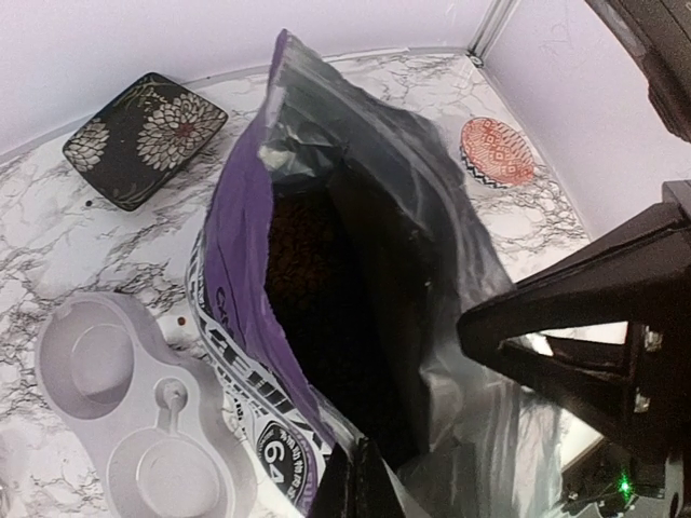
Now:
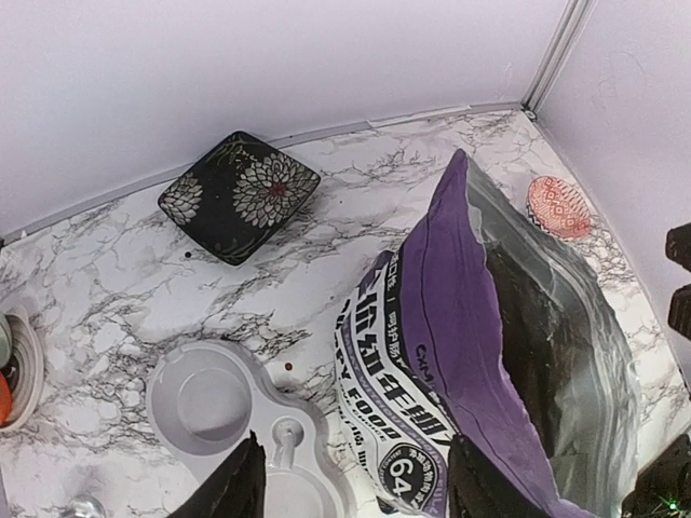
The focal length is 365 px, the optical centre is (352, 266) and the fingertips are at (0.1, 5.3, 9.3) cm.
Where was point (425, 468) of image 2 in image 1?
[295, 456]
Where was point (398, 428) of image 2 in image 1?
[260, 403]
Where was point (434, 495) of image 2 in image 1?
[304, 493]
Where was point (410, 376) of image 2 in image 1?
[226, 331]
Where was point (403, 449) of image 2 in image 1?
[275, 429]
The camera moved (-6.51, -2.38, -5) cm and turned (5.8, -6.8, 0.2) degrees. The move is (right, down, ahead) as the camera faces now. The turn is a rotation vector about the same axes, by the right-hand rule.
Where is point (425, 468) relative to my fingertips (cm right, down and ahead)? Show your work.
In image 1: (295, 456)
Lens distortion: too large to triangulate
Depth by eye ≈ 22.4 cm
Right of the camera ≈ 5.1 cm
Down from the camera ≈ 14.1 cm
Offset = (right, down, depth) − fingertips = (5.1, 14.1, 22.4) − (0.1, 5.3, 9.3) = (5.0, 8.8, 13.1) cm
Would the fingertips close on that exact spot? no
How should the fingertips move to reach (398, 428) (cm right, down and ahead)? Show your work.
In image 1: (260, 403)
Lens distortion: too large to triangulate
Depth by eye ≈ 23.5 cm
Right of the camera ≈ 3.2 cm
Down from the camera ≈ 11.3 cm
Offset = (right, down, depth) − fingertips = (3.2, 11.3, 23.5) − (0.1, 5.3, 9.3) = (3.1, 6.0, 14.2) cm
Would the fingertips close on that exact spot? no
